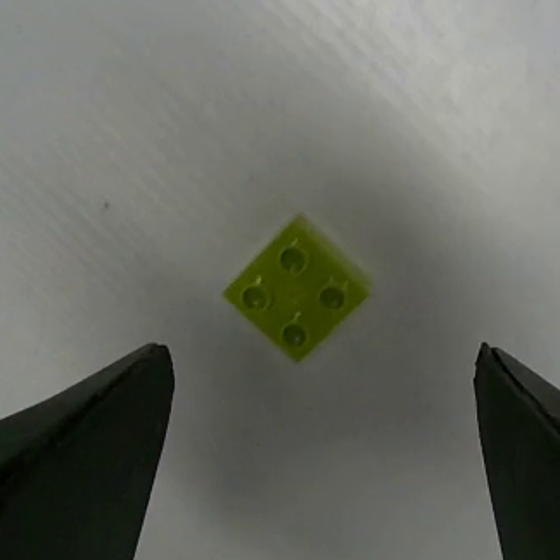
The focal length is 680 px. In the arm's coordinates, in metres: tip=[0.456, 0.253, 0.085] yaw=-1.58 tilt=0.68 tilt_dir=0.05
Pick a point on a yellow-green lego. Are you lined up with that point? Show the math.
Yellow-green lego: at (299, 289)
Where the gripper would land if lowered straight down: (337, 309)
Offset right in the image ≈ -0.011 m
Offset up in the image ≈ 0.005 m
Image right, in the arm's axes = (cos(yaw), sin(yaw)) = (cos(-1.58), sin(-1.58)) = (-0.009, -1.000)
Image up, in the arm's axes = (-sin(yaw), cos(yaw)) = (1.000, -0.009)
Move = offset right * image right + offset up * image up = -0.011 * (-0.009, -1.000) + 0.005 * (1.000, -0.009) = (0.005, 0.011) m
New position = tip + move = (0.456, 0.253) + (0.005, 0.011) = (0.461, 0.264) m
Length of the move = sqrt(0.005^2 + 0.011^2) = 0.012 m
Lined up (within 0.02 m)? 0.012 < 0.02, so yes
